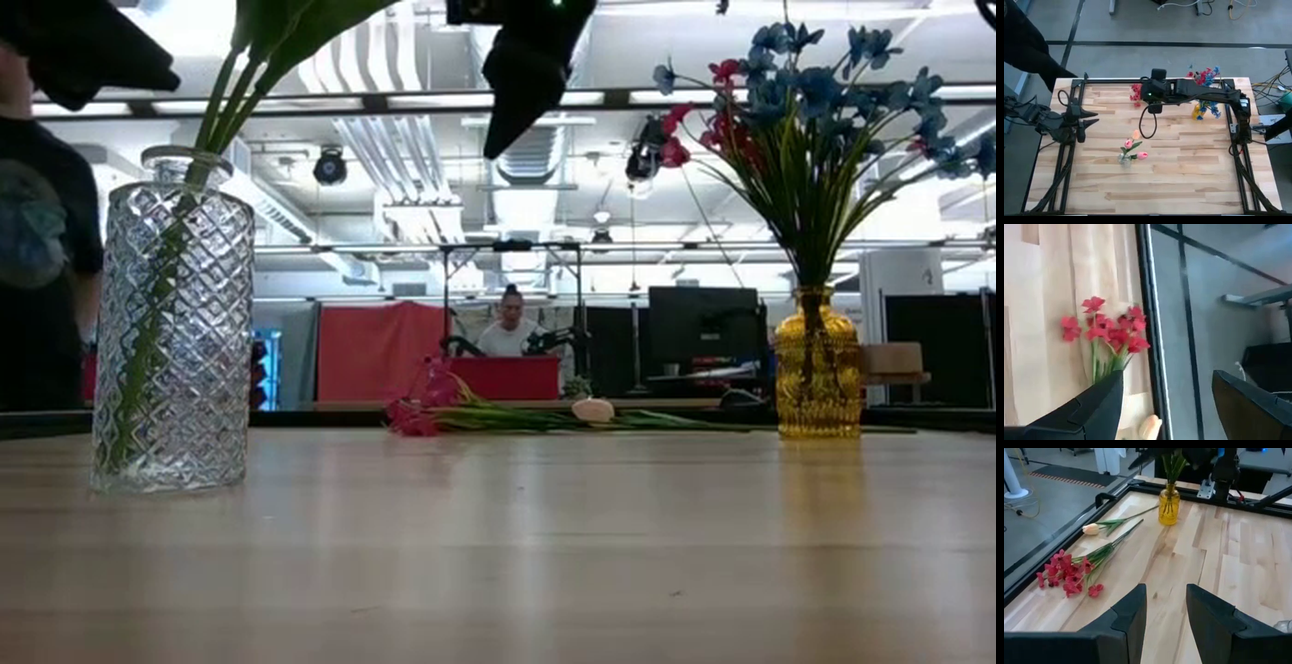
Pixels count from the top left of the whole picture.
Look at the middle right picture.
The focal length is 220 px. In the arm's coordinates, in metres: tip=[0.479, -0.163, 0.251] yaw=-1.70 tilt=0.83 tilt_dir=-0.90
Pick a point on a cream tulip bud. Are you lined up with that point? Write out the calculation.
Cream tulip bud: at (1150, 425)
Going straight down, the gripper lands at: (1048, 385)
Gap right in the picture ~ 0.167 m
Gap up in the picture ~ -0.066 m
Picture right, in the arm's axes = (cos(yaw), sin(yaw)) = (cos(-1.70), sin(-1.70)) = (-0.129, -0.992)
Picture up, in the arm's axes = (-sin(yaw), cos(yaw)) = (0.992, -0.129)
Move = gap right * picture right + gap up * picture up = 0.167 * (-0.129, -0.992) + (-0.066) * (0.992, -0.129) = (-0.087, -0.157) m
Goal = tip + move = (0.479, -0.163) + (-0.087, -0.157) = (0.392, -0.320) m
Length of the move = sqrt((-0.087)**2 + (-0.157)**2) = 0.179 m
Lined up (within 0.02 m)? 0.179 >= 0.02, so no
